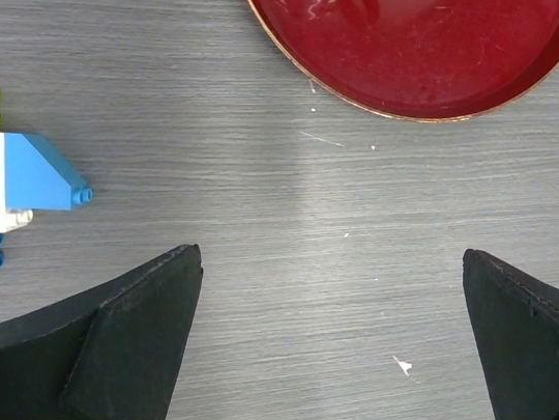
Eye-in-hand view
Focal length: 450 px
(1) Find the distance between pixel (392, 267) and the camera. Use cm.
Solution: 36.4
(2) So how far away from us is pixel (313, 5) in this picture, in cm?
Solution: 32.9
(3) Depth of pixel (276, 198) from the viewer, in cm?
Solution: 35.0
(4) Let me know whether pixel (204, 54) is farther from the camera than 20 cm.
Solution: yes
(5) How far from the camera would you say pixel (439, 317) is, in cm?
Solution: 37.3
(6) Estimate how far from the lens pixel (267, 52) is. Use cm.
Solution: 33.5
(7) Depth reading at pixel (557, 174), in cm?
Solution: 36.4
